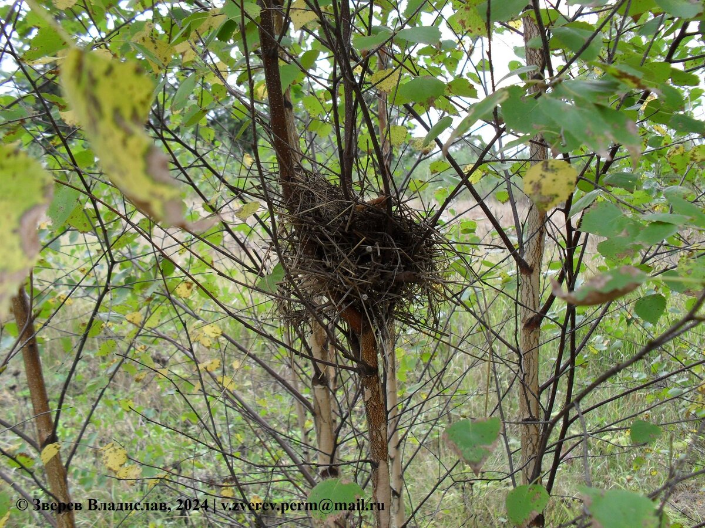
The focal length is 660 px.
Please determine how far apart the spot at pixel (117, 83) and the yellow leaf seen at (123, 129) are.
1.5 cm

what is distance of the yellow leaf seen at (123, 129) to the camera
16.8 cm

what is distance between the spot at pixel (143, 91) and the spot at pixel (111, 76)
0.8 cm

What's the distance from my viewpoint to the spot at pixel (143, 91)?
17.6 cm

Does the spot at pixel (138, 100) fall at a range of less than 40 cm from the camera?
Yes

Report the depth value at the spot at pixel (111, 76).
17.3 cm

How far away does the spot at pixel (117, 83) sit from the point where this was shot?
17.4 cm

